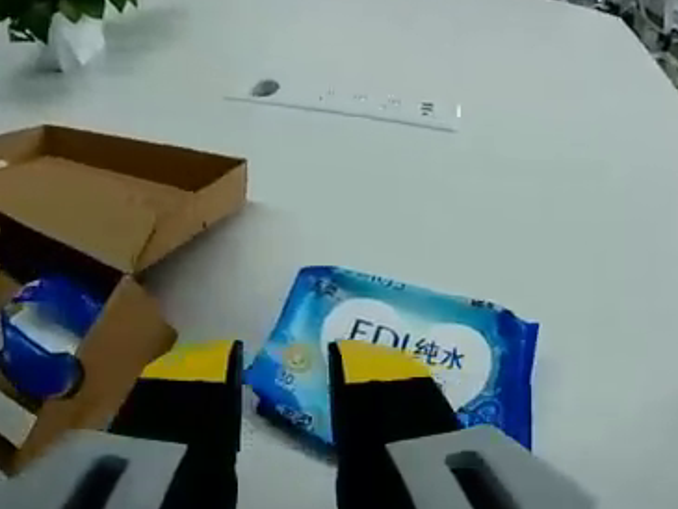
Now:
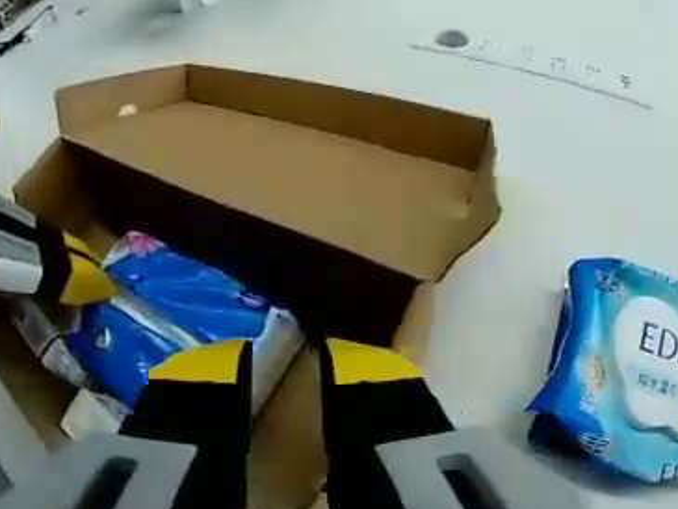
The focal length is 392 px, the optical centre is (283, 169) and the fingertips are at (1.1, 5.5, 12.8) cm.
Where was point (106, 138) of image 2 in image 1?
out of view
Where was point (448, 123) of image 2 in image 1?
[210, 163]
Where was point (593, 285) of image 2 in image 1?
[306, 288]
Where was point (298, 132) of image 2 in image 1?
[114, 177]
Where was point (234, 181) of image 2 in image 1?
[49, 214]
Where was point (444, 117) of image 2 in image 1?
[209, 159]
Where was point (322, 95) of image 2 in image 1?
[132, 148]
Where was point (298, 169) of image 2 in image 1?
[94, 205]
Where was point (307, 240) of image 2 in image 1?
[74, 249]
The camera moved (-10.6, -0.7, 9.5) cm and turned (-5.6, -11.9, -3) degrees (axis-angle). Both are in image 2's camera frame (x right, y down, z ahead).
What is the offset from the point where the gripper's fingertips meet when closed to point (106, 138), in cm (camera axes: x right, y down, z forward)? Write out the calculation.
Match in image 1: out of view, so can't triangulate
Estimated depth ~ 28.6 cm
Right of the camera ~ -13.9 cm
Down from the camera ~ -2.4 cm
From the fingertips = (right, down, depth) - fingertips = (-13.9, -2.4, 28.6) - (1.1, 5.5, 12.8) = (-15.0, -7.9, 15.8) cm
If I closed now, would that point be between the fingertips? no
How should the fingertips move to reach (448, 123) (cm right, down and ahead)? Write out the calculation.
Match in image 1: (210, 163)
Lens distortion: too large to triangulate
Estimated depth ~ 26.3 cm
Right of the camera ~ 11.9 cm
Down from the camera ~ -3.3 cm
From the fingertips = (right, down, depth) - fingertips = (11.9, -3.3, 26.3) - (1.1, 5.5, 12.8) = (10.8, -8.8, 13.5) cm
If I closed now, would that point be between the fingertips? no
